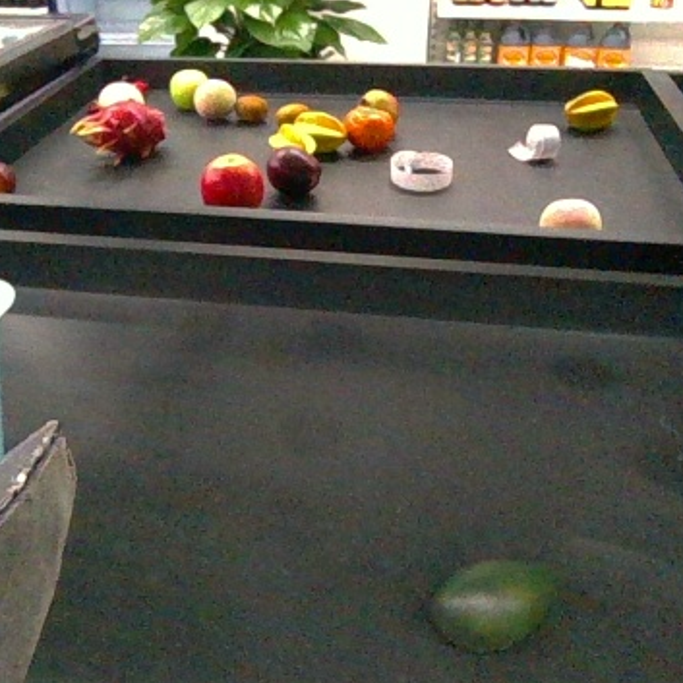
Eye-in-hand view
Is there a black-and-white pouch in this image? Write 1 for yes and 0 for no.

0

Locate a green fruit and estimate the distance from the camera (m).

494,604, 0.533 metres

